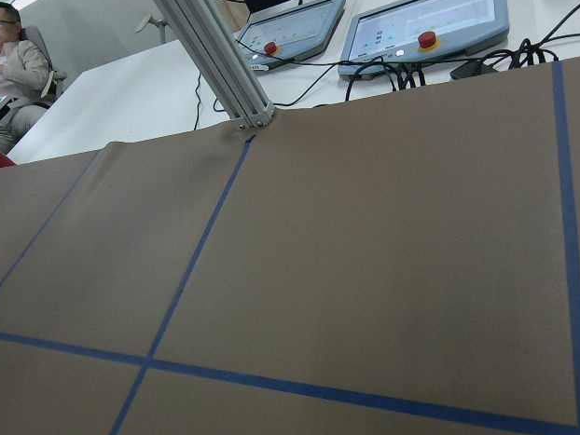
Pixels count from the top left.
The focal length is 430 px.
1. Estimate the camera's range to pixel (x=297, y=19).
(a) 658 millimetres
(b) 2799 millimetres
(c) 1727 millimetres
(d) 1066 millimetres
d
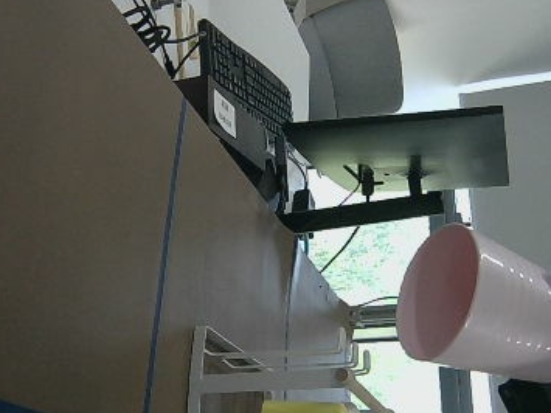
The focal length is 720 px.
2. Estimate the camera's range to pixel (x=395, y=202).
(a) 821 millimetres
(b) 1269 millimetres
b
